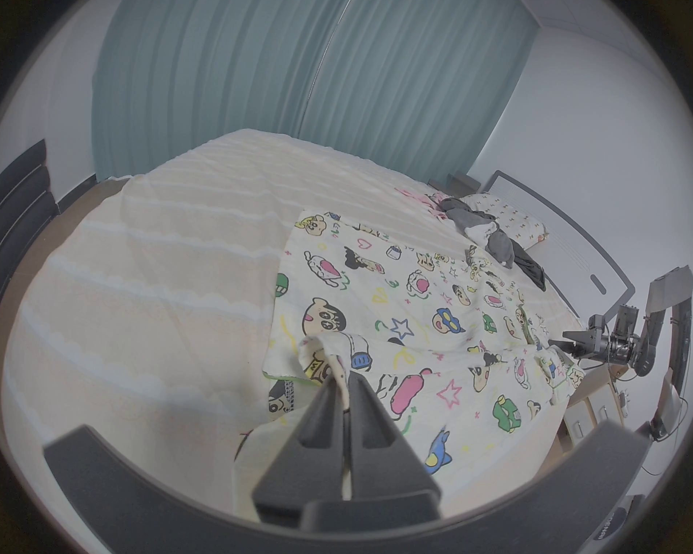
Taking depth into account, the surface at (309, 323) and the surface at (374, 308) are 77 mm apart.
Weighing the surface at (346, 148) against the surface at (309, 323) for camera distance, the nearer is the surface at (309, 323).
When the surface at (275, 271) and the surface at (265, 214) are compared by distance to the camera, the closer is the surface at (275, 271).
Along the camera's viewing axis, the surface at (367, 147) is 1270 mm out.
